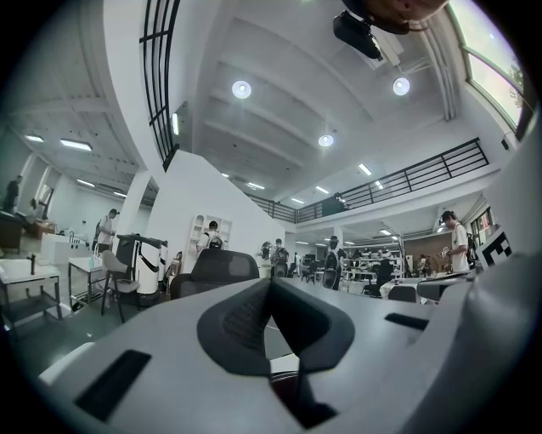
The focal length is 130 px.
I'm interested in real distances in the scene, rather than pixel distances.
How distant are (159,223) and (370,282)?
585.8cm

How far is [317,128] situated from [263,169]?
12.132ft

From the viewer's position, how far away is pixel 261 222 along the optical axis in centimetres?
398.6

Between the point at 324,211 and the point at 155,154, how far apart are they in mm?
5901

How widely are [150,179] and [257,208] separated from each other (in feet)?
9.965

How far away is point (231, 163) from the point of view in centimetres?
696.8

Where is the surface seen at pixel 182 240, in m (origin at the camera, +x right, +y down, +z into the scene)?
(-2.144, 0.582, 2.733)

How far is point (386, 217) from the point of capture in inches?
123.56

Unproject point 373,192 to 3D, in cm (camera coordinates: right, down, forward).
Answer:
(345.3, -79.0, 364.6)

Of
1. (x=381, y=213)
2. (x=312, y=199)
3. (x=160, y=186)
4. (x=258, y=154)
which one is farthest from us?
(x=312, y=199)

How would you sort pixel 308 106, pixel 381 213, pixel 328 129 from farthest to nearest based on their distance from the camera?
pixel 328 129, pixel 308 106, pixel 381 213

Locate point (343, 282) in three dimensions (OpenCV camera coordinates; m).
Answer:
(2.630, 2.373, 4.066)

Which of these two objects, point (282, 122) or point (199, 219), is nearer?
point (199, 219)

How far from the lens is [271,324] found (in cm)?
176.2

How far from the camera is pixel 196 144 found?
506.5cm

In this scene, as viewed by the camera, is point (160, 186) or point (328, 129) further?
point (328, 129)

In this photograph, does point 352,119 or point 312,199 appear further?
point 312,199

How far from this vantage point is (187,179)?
3106mm

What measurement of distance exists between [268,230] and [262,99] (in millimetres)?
4789

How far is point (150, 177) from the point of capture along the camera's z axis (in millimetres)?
2166

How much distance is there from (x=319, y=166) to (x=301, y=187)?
1.751 meters

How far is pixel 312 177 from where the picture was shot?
6.784 meters

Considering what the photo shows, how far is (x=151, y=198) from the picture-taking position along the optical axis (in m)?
3.981
